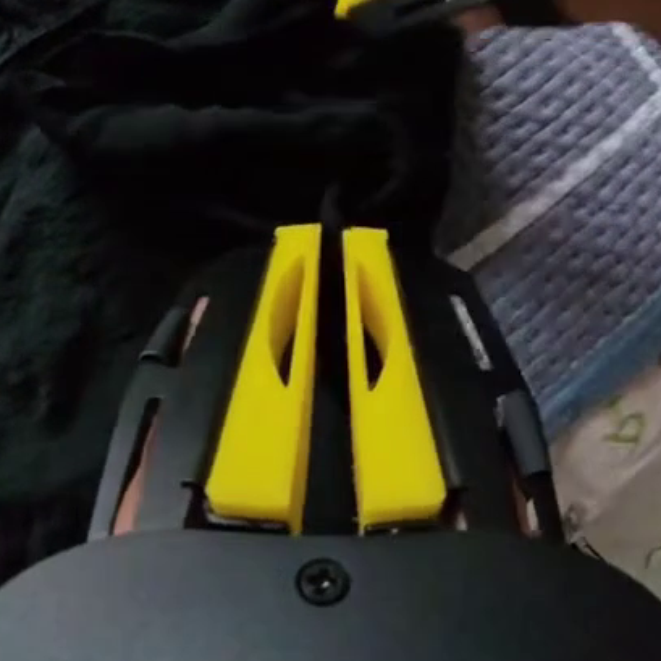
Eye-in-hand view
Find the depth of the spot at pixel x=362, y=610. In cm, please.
That's 5.3 cm.
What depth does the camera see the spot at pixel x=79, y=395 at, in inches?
It's about 7.9 in away.
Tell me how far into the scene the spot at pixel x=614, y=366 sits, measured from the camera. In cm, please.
21.0 cm or so.
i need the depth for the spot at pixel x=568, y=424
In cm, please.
21.6 cm from the camera.
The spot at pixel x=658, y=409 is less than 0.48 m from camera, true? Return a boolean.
true
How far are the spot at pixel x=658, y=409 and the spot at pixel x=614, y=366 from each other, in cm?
Straight line: 4.7 cm.
